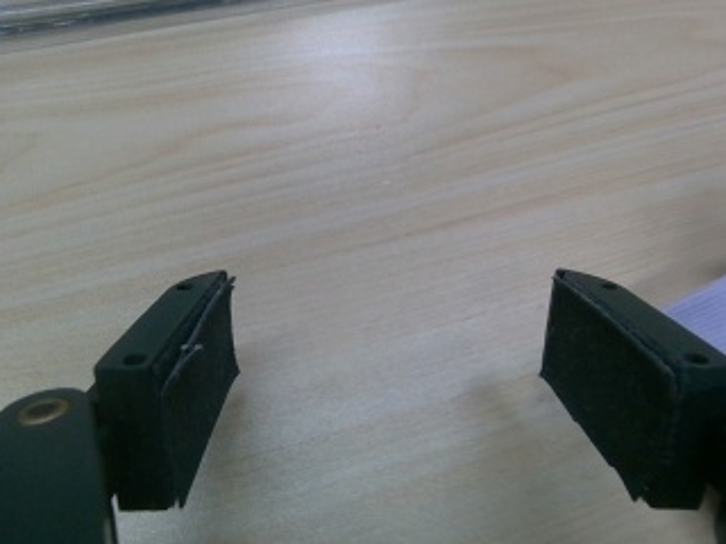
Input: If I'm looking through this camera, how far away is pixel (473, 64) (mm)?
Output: 174 mm.
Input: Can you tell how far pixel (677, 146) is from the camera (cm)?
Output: 16.5 cm.
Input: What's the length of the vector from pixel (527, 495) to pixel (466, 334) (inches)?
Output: 1.5 in.
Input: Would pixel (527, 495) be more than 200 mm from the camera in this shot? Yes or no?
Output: No.
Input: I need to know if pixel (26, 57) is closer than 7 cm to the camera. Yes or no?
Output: No.
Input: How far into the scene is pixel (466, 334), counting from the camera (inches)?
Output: 4.9 in.
